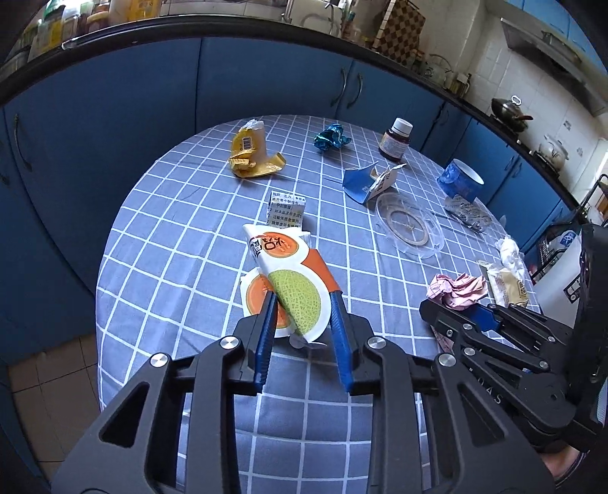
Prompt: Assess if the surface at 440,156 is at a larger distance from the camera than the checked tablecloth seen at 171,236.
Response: yes

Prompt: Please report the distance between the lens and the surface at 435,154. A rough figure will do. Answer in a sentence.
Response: The z-distance from the camera to the surface at 435,154 is 124 centimetres.

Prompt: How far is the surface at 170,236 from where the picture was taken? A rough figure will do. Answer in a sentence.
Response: The camera's distance to the surface at 170,236 comes out to 16 centimetres.

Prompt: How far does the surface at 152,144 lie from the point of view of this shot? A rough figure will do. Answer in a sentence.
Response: Looking through the camera, the surface at 152,144 is about 33 centimetres away.

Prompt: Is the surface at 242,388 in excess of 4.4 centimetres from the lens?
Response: yes

